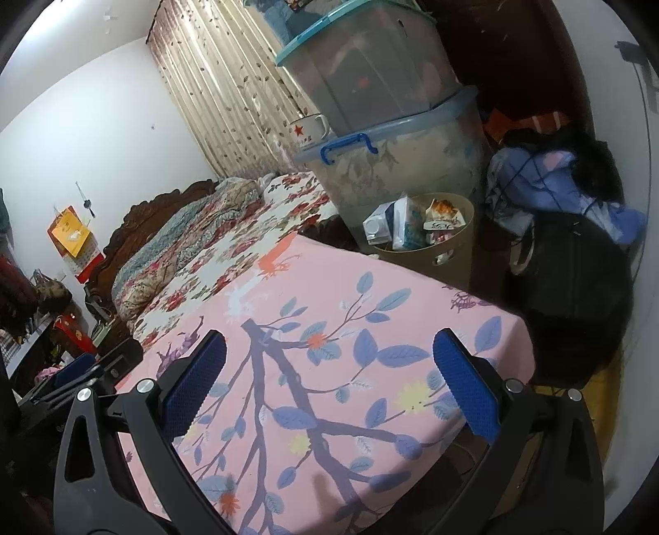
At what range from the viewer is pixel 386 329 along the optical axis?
0.919ft

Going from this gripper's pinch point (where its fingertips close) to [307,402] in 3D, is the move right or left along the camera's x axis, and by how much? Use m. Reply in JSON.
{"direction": "left", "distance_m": 0.025}

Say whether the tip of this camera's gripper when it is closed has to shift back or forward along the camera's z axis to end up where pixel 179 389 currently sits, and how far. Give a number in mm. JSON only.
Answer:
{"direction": "back", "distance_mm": 60}

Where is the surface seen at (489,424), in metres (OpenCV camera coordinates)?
(0.050, 0.050, 0.056)

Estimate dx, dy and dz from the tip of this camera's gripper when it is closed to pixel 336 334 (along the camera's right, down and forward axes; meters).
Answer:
(0.009, 0.052, 0.182)

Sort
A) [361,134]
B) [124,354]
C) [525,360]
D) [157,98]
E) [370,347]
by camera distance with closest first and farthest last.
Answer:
1. [124,354]
2. [525,360]
3. [370,347]
4. [361,134]
5. [157,98]

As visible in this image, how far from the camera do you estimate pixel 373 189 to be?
0.613 meters

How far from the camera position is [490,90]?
32.01 inches

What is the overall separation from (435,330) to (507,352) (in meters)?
0.083

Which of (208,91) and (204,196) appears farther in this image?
(204,196)

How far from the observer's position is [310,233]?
0.786 meters

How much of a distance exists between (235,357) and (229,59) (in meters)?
1.912

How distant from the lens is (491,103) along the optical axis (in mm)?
869

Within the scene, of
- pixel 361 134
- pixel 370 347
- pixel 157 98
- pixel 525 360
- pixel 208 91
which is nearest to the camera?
pixel 525 360

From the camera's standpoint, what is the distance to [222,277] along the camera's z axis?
0.922 m

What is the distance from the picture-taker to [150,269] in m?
1.445

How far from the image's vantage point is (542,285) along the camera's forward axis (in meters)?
0.431

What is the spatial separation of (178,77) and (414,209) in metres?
2.694

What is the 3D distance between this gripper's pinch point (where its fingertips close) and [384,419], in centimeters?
13.1

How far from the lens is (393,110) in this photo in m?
0.502

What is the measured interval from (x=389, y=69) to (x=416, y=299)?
492 mm

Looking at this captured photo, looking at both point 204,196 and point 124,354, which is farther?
point 204,196

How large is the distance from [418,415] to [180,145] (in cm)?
289.2

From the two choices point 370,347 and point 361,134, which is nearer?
point 370,347

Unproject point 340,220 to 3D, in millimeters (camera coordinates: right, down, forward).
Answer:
(41, -152, 869)

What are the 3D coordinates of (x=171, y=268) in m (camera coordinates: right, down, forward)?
(-0.985, 0.029, 1.377)

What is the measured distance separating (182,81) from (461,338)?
282.0 centimetres
